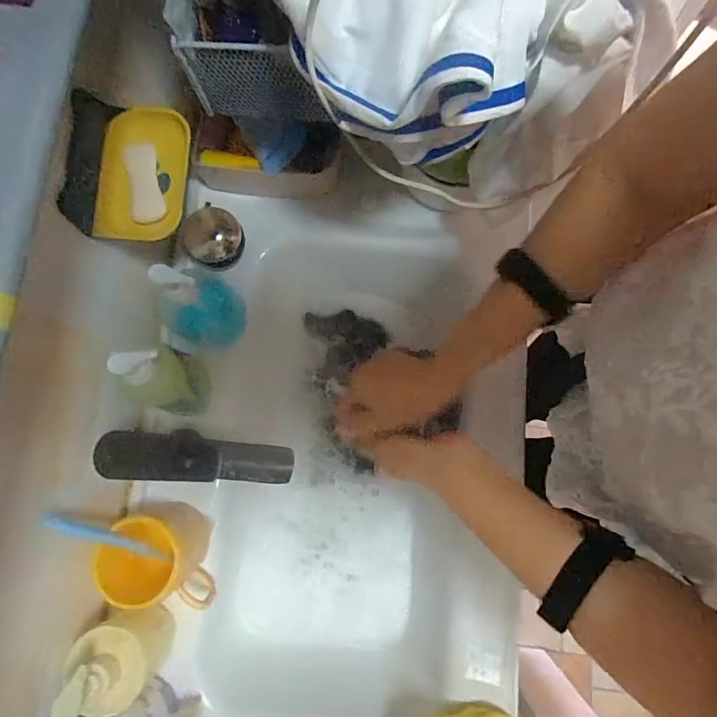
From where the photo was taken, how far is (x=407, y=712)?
0.517 metres

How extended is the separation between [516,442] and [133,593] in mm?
454

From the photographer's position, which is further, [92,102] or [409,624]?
[409,624]

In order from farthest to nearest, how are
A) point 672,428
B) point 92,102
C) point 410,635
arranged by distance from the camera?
point 410,635, point 92,102, point 672,428

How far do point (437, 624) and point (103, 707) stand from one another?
1.335 ft

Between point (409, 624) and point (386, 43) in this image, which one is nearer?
point (386, 43)

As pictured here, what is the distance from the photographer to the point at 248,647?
1.821 ft

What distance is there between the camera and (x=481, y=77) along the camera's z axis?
27.5 cm

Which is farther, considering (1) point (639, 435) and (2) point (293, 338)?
(2) point (293, 338)

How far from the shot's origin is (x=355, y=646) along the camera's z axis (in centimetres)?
57.7

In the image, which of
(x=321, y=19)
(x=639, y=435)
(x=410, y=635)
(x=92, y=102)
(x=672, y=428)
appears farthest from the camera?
(x=410, y=635)

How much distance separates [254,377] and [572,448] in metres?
0.423

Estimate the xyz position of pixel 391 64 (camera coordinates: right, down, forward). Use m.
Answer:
(0.024, -0.212, 0.318)

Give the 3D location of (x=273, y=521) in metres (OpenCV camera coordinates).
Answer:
(-0.120, 0.229, 0.618)

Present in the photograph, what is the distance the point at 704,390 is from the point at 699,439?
2.7 cm

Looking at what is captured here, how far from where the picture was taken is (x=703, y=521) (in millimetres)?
233

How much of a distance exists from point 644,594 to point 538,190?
1.216 feet

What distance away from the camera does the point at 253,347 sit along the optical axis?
64.2cm

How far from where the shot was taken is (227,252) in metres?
0.568

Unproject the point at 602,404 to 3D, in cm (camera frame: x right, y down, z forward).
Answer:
(17.7, 3.3, 31.8)

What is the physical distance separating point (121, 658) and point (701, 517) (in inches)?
20.03

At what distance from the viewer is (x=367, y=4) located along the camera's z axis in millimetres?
304

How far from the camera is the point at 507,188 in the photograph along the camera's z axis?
0.470 metres
